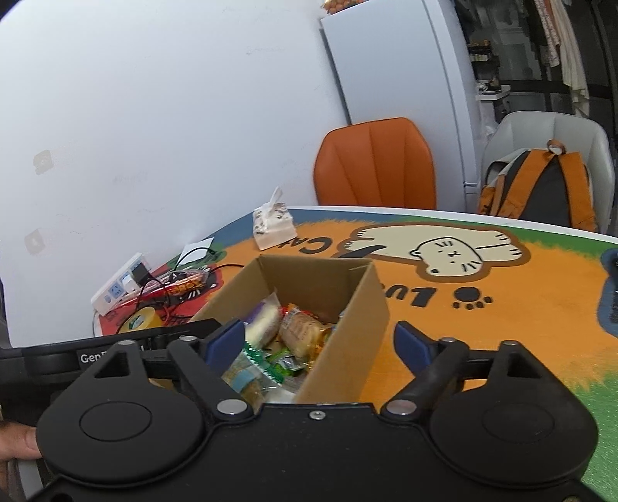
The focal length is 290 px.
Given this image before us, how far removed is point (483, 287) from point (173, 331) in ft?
1.170

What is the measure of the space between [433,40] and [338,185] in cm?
70.3

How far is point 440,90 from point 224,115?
0.777 meters

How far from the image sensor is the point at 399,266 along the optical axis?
1.425 ft

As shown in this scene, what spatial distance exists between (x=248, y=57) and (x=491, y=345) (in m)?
1.060

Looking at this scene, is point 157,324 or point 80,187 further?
point 80,187

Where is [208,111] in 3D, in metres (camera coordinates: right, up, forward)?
(-0.338, 0.446, 0.774)

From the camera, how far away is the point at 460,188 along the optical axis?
104.7 centimetres

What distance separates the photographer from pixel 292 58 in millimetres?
947

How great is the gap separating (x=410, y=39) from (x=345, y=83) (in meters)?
0.359

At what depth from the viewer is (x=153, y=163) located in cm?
68.8

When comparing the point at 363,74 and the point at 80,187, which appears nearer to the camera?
the point at 80,187

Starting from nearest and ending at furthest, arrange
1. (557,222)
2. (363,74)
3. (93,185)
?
(557,222) < (93,185) < (363,74)

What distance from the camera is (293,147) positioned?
1036mm

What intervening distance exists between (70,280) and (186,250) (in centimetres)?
35.7

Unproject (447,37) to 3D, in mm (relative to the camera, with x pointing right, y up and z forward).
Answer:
(467, 782, 740)

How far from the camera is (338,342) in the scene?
0.212m

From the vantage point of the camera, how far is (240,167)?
0.895m

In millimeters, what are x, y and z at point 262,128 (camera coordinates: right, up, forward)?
(-192, 441, 926)

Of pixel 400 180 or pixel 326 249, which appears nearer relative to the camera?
pixel 326 249

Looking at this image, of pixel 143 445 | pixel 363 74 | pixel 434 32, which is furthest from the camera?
pixel 363 74

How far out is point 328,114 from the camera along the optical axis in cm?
113.3

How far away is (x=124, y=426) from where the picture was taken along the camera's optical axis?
4.1 cm
